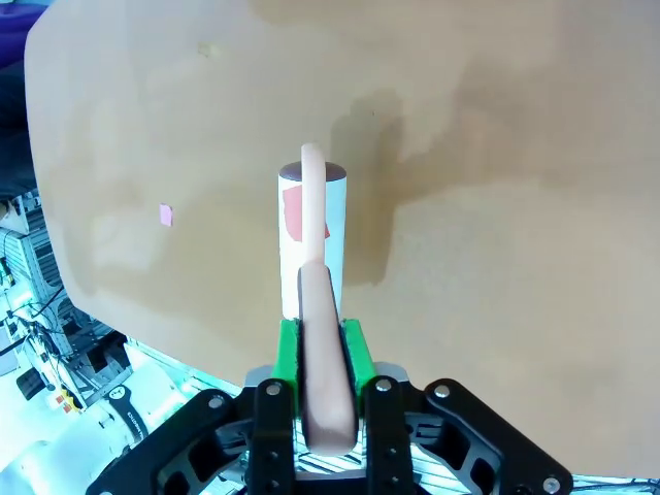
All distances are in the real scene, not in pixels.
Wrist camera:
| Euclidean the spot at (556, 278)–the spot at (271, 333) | 0.268 metres |
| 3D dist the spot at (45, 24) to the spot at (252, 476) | 0.739 metres |
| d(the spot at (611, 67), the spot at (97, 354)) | 2.396 metres |
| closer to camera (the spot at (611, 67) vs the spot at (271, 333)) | the spot at (611, 67) |
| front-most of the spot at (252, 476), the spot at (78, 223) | the spot at (252, 476) |
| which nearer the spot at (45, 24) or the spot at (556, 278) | the spot at (556, 278) |
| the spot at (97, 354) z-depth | 1.851 metres |
